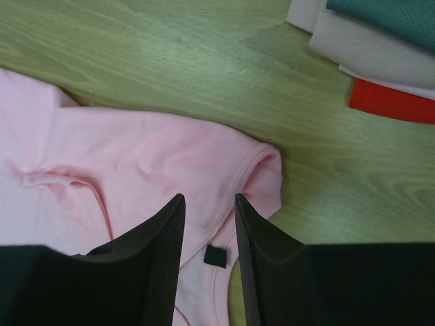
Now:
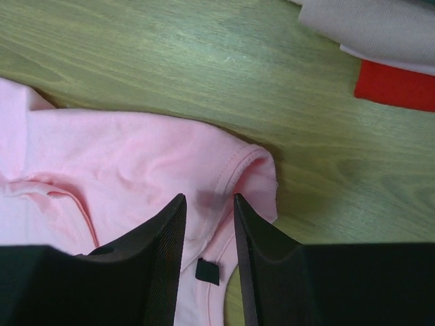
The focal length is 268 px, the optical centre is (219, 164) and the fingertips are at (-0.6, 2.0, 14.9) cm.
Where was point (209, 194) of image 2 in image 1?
[225, 185]
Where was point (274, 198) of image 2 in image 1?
[279, 190]
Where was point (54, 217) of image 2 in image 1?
[69, 208]
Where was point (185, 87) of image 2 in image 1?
[205, 92]
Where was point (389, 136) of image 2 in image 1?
[375, 139]
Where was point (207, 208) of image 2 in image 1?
[222, 197]
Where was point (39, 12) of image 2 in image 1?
[71, 19]
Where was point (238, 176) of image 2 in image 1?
[251, 170]
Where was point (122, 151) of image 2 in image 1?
[142, 147]
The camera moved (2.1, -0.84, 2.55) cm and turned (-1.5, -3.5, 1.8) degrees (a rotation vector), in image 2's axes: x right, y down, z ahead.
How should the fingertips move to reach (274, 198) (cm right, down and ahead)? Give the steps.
Match in image 1: (279, 190)
Lens distortion: small
With the camera's turn undone = (279, 190) rotated by (1.5, 3.5, -1.8) degrees = (297, 181)
Disparity in x = 297 - 274 = 23 px
Pixels from centre = 297 - 219 = 78 px
Depth = (focal length × move right - pixels from centre × move ahead) / disparity = (268 × 2.1 - 78 × 2.55) / 23 = (562.8 - 198.9) / 23 = 363.9 / 23 = 15.8 cm
Right of the camera = (x - centre x) × depth / focal length = (274 - 219) × 15.8 / 268 = 3.2 cm
Down from the camera = (y - centre y) × depth / focal length = (198 - 164) × 15.8 / 268 = 2.0 cm
From the fingertips = (right, down, depth) - fingertips = (3.2, 2.0, 15.8) - (-0.6, 2.0, 14.9) = (3.8, 0.0, 0.9) cm
Between the fingers? maybe
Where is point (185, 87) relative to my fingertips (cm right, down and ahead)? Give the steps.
Match in image 1: (205, 92)
Lens distortion: small
With the camera's turn undone = (205, 92) rotated by (1.5, 3.5, -1.8) degrees = (219, 85)
Disparity in x = 219 - 185 = 34 px
Pixels from centre = 219 - 219 = 0 px
Depth = (focal length × move right - pixels from centre × move ahead) / disparity = (268 × 2.1 - 0 × 2.55) / 34 = (562.8 - 0) / 34 = 562.8 / 34 = 16.6 cm
Right of the camera = (x - centre x) × depth / focal length = (185 - 219) × 16.6 / 268 = -2.1 cm
Down from the camera = (y - centre y) × depth / focal length = (87 - 164) × 16.6 / 268 = -4.8 cm
From the fingertips = (right, down, depth) - fingertips = (-2.1, -4.8, 16.6) - (-0.6, 2.0, 14.9) = (-1.5, -6.8, 1.7) cm
Between the fingers? no
